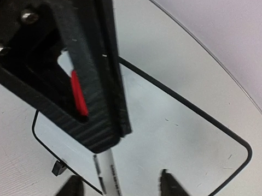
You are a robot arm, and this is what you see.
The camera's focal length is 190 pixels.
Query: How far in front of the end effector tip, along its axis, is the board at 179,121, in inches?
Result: 4.3 in
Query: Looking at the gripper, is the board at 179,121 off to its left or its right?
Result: right
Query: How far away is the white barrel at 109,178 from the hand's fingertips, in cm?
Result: 1.2 cm
